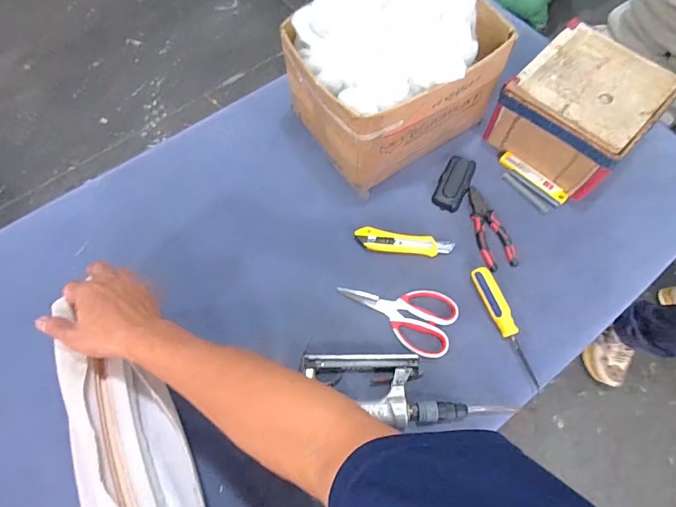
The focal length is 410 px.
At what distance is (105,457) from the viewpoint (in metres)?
0.41

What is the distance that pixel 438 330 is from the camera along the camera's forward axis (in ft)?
2.08

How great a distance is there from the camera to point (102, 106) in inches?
71.25

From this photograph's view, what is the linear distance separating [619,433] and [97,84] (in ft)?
8.09

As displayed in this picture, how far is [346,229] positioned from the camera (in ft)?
2.33

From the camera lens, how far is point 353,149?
63.4cm

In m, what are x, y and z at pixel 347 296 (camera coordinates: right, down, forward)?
(0.016, 0.070, 0.662)

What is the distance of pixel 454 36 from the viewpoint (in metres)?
0.59

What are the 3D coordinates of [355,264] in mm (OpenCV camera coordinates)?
(29, 18, 683)

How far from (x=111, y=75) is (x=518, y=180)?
1.91 metres

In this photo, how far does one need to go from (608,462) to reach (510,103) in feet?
4.08

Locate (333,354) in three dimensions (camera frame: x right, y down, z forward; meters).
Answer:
(-0.007, 0.155, 0.624)

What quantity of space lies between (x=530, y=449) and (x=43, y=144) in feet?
7.19

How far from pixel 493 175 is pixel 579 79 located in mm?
196

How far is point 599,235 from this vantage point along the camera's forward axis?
27.53 inches

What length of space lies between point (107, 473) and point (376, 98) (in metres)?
0.56

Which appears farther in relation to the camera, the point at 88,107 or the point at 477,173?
the point at 88,107

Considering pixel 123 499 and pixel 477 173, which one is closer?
pixel 123 499

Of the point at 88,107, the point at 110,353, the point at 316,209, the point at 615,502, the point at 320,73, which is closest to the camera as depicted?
the point at 110,353

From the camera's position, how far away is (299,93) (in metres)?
0.71

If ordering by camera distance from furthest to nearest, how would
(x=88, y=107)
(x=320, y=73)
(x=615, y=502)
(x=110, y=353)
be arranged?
(x=88, y=107) > (x=615, y=502) > (x=320, y=73) > (x=110, y=353)

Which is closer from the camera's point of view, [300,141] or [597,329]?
[597,329]

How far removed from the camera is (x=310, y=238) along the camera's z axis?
710mm
